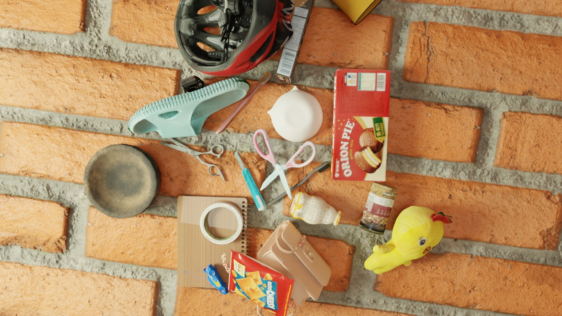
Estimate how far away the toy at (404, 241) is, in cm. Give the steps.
Edges: (429, 208), (378, 274)
True size parallel to the image plane ≈ 18.0 cm
Apparent size = √((429 - 378)² + (274 - 208)²) = 83 px
Focal length ≈ 400 px
Depth = focal length × true size / apparent size = 400 × 18.0 / 83 = 86.7 cm
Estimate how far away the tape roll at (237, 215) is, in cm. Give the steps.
Edges: (199, 223), (243, 223)
True size parallel to the image plane ≈ 9.8 cm
Apparent size = 243 - 199 = 44 px
Depth = focal length × true size / apparent size = 400 × 9.8 / 44 = 89.1 cm
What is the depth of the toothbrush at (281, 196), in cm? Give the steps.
Edges: (267, 203), (330, 162)
True size parallel to the image plane ≈ 16.9 cm
Apparent size = √((330 - 267)² + (203 - 162)²) = 75 px
Depth = focal length × true size / apparent size = 400 × 16.9 / 75 = 90.1 cm
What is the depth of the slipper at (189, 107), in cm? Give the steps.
Edges: (128, 126), (249, 88)
True size parallel to the image plane ≈ 27.0 cm
Apparent size = √((249 - 128)² + (126 - 88)²) = 127 px
Depth = focal length × true size / apparent size = 400 × 27.0 / 127 = 85.0 cm
